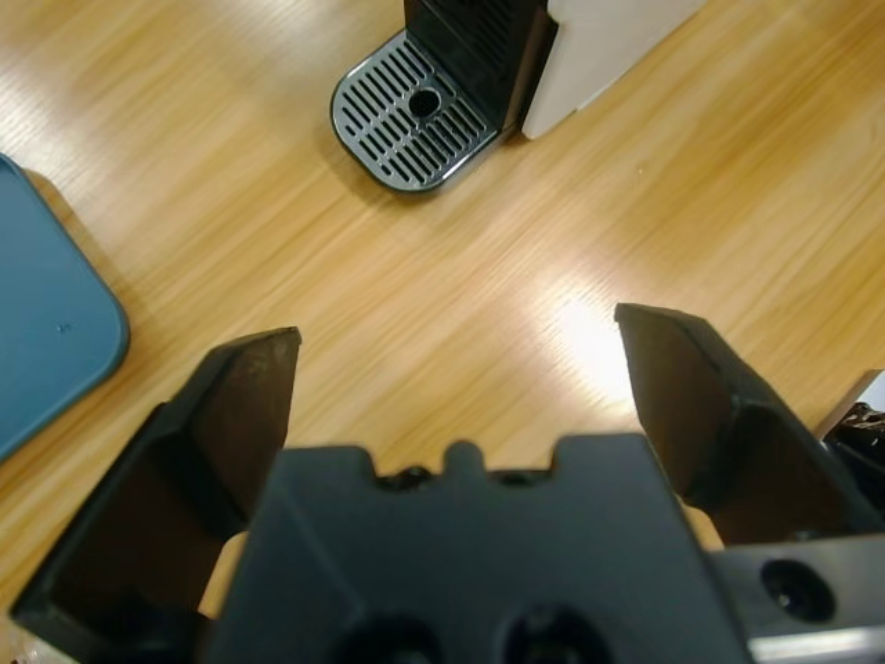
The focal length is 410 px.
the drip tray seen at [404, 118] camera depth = 242 mm.
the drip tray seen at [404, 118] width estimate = 84 mm.
